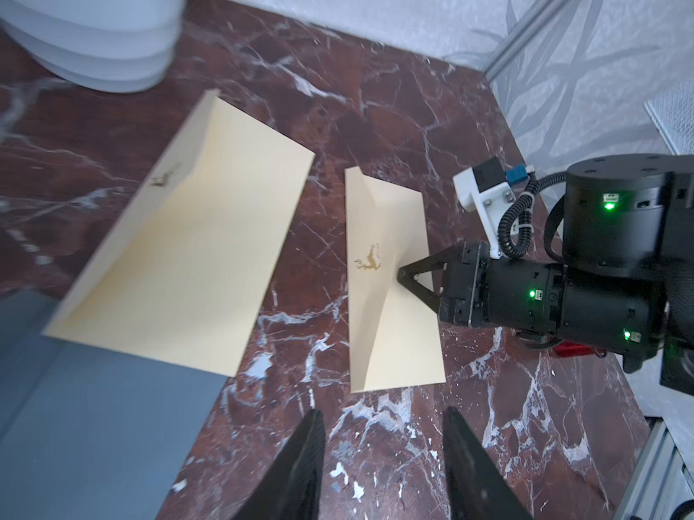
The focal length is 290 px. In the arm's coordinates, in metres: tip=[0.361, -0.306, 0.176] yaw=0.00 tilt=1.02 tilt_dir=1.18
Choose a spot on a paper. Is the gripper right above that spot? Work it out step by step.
Paper: at (393, 326)
Going straight down, the gripper lands at: (271, 414)
Error right in the picture ≈ 0.111 m
Error up in the picture ≈ 0.075 m
Picture right, in the arm's axes = (cos(yaw), sin(yaw)) = (cos(0.00), sin(0.00)) = (1.000, 0.000)
Picture up, in the arm's axes = (-sin(yaw), cos(yaw)) = (0.000, 1.000)
Move = error right × picture right + error up × picture up = 0.111 × (1.000, 0.000) + 0.075 × (0.000, 1.000) = (0.111, 0.075) m
Goal = tip + move = (0.361, -0.306) + (0.111, 0.075) = (0.472, -0.231) m
Length of the move = √(0.111² + 0.075²) = 0.134 m
Lined up (within 0.02 m)? 0.134 ≥ 0.02, so no
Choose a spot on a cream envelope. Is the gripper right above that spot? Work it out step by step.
Cream envelope: at (165, 297)
Going straight down, the gripper lands at: (271, 414)
Error right in the picture ≈ -0.085 m
Error up in the picture ≈ 0.072 m
Picture right, in the arm's axes = (cos(yaw), sin(yaw)) = (cos(0.00), sin(0.00)) = (1.000, 0.000)
Picture up, in the arm's axes = (-sin(yaw), cos(yaw)) = (0.000, 1.000)
Move = error right × picture right + error up × picture up = -0.085 × (1.000, 0.000) + 0.072 × (0.000, 1.000) = (-0.085, 0.072) m
Goal = tip + move = (0.361, -0.306) + (-0.085, 0.072) = (0.276, -0.234) m
Length of the move = √((-0.085)² + 0.072²) = 0.111 m
Lined up (within 0.02 m)? 0.111 ≥ 0.02, so no
